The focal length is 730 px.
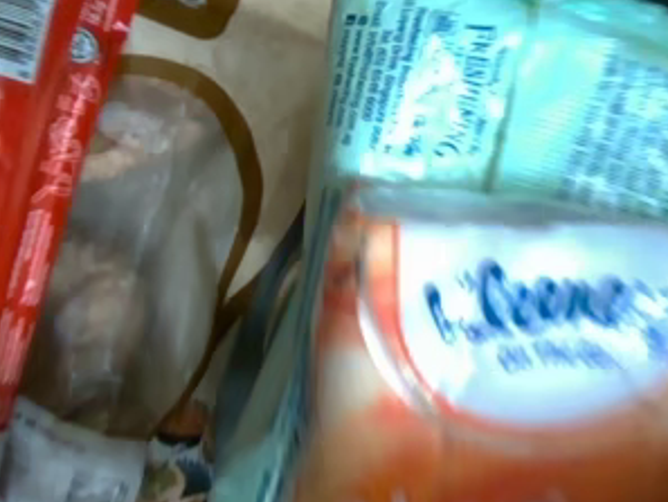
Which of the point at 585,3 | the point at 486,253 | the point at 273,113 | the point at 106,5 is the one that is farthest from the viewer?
the point at 273,113

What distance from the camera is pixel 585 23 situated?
10.4 cm

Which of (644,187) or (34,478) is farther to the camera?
(34,478)

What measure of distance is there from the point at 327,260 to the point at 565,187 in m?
0.04

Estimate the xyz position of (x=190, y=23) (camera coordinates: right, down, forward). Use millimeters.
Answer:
(-36, -57, 187)

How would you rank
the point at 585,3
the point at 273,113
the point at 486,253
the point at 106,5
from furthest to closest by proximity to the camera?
the point at 273,113 → the point at 106,5 → the point at 585,3 → the point at 486,253

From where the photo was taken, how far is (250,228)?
0.21 metres

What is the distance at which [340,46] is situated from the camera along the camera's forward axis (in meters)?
0.11

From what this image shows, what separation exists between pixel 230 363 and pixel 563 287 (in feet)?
0.47

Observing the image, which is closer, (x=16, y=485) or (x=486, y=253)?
(x=486, y=253)

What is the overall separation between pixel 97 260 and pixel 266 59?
6.8 cm

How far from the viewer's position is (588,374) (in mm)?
88

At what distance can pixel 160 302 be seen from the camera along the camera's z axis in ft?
0.64

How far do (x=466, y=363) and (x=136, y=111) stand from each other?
5.00 inches

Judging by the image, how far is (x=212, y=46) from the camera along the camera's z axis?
190 mm

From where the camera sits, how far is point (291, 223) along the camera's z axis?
0.695 feet

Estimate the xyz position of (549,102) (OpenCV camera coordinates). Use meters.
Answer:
(0.031, -0.021, 0.103)

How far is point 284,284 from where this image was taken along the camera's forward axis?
210mm

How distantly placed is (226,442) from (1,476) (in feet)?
0.20

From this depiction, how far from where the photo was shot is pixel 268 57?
0.641ft

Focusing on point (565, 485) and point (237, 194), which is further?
point (237, 194)

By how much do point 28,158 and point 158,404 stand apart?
71mm

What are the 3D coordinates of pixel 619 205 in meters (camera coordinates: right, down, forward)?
(0.041, -0.006, 0.104)
